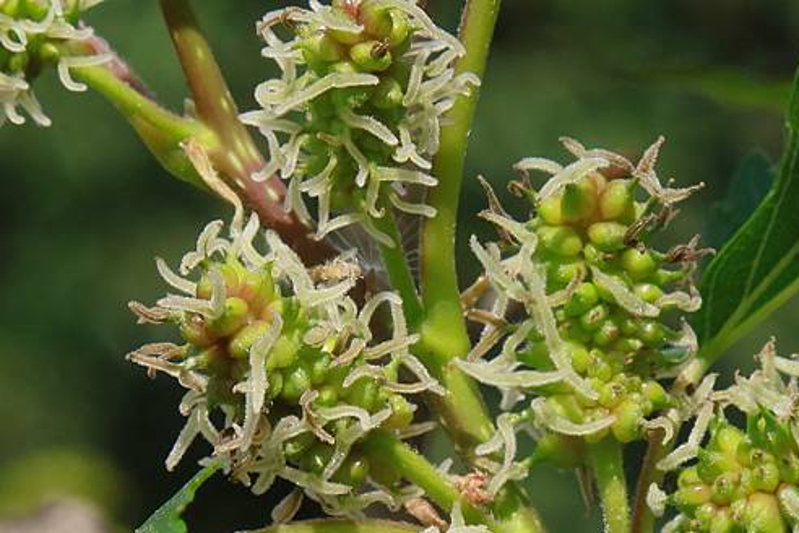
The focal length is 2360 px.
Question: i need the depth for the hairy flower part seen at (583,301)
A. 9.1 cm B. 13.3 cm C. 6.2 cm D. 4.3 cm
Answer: A

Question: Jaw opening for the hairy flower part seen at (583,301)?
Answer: 0.9 cm

